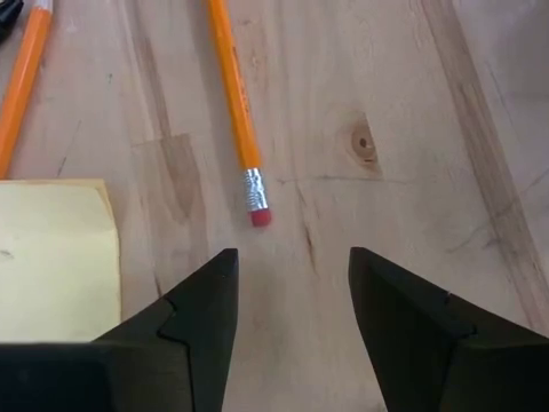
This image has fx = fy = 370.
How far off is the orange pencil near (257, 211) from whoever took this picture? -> 13.2 cm
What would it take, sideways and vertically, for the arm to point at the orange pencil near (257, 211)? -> 1.4 cm to the left, then 0.7 cm up
